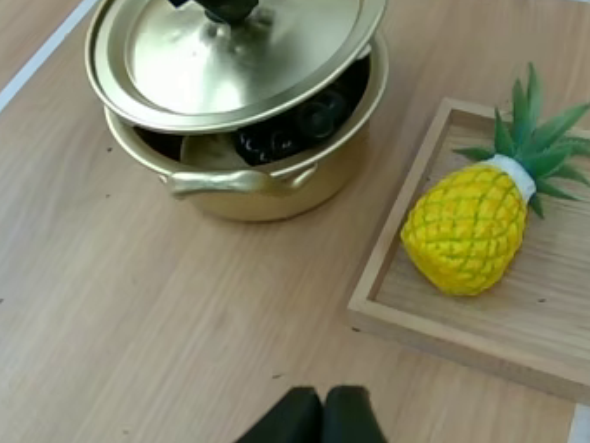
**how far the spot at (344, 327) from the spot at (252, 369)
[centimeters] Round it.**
About 5 centimeters.

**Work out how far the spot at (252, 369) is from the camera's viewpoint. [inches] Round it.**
15 inches or so.

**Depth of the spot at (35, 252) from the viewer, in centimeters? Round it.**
It's roughly 45 centimeters from the lens.

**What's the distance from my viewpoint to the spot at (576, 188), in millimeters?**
Depth: 387 millimeters.

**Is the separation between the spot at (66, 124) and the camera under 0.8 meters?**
yes

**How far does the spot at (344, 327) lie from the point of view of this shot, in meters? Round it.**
About 0.38 meters.

